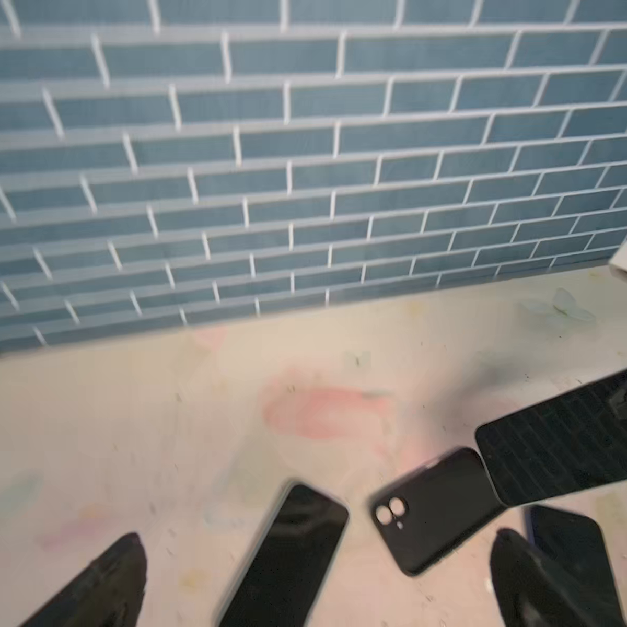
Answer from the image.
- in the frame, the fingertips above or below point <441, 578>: Above
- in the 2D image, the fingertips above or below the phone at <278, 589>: Above
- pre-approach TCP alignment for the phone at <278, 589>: Left: 3.1 cm and down: 24.5 cm
